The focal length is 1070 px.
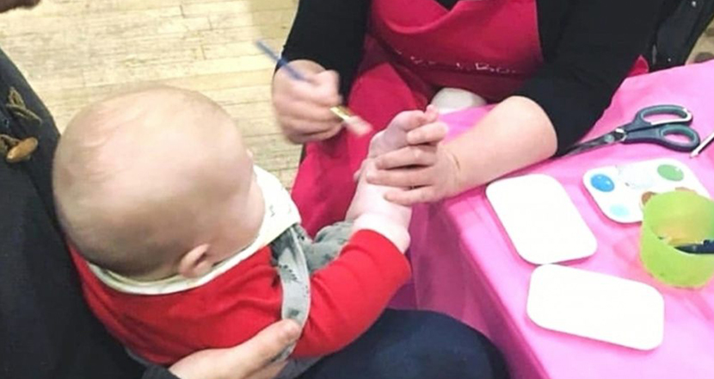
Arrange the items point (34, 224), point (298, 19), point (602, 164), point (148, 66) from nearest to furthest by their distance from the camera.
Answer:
point (34, 224) → point (602, 164) → point (298, 19) → point (148, 66)

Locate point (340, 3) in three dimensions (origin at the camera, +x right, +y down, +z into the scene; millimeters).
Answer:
(-19, -212, 1229)

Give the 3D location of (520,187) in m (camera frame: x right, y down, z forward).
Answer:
(0.15, 0.00, 1.02)

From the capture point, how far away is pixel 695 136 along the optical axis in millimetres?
1053

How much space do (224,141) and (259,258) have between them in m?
0.12

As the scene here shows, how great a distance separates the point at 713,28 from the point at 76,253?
1666 millimetres

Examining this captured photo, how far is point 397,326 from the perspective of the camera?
107 cm

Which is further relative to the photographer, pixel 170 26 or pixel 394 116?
pixel 170 26

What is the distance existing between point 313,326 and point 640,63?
0.52 metres

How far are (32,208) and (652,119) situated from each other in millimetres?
603

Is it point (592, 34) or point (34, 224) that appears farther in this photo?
point (592, 34)

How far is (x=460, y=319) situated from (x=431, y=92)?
28 centimetres

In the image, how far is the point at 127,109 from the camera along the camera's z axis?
0.86 m

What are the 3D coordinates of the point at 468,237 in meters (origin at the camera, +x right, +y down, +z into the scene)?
(0.10, 0.04, 0.98)

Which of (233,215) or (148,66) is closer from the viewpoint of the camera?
(233,215)

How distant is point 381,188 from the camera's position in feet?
3.39

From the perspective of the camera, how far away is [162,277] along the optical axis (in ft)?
2.93

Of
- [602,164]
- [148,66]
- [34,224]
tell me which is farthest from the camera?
[148,66]

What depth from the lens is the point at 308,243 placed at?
1034 mm

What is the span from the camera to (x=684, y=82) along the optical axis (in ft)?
3.68

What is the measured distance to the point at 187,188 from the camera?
851mm

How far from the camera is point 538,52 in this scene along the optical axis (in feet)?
3.80

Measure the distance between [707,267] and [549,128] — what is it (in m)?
0.22
